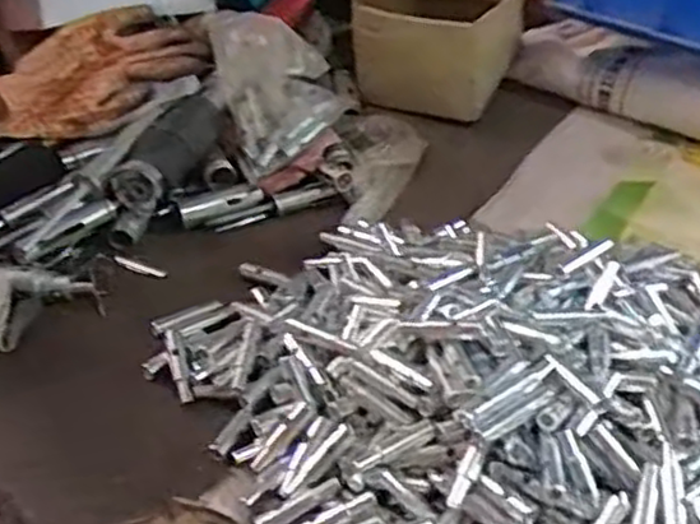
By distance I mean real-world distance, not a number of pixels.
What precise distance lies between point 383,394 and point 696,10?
0.454m

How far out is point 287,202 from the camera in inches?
28.15

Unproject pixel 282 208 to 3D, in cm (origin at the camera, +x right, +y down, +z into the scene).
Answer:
(-5.5, -4.3, 71.3)

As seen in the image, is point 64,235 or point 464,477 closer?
point 464,477

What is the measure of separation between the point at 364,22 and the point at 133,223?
0.870 ft

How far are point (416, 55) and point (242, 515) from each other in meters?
0.447

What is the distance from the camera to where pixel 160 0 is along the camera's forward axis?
77.8 centimetres

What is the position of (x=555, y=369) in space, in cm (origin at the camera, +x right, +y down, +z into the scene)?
(11.9, 6.2, 51.1)

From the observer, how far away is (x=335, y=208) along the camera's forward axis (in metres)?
0.712

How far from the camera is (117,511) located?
19.61 inches

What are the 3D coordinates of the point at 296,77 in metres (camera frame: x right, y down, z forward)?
(-0.045, -0.156, 0.741)

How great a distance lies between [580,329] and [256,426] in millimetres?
210

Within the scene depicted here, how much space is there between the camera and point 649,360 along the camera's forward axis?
1.698 ft

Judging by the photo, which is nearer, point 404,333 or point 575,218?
point 404,333

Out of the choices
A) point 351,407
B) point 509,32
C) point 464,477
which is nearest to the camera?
point 464,477

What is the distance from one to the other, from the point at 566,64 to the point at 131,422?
53.3 cm

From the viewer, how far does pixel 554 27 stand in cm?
94.3

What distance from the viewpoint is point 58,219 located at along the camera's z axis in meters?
0.649

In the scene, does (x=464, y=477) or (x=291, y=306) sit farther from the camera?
(x=291, y=306)

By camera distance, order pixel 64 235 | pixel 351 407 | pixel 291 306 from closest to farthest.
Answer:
pixel 351 407 → pixel 291 306 → pixel 64 235

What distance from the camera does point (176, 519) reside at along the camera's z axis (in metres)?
0.493

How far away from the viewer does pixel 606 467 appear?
0.503 m

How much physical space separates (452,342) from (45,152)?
362mm
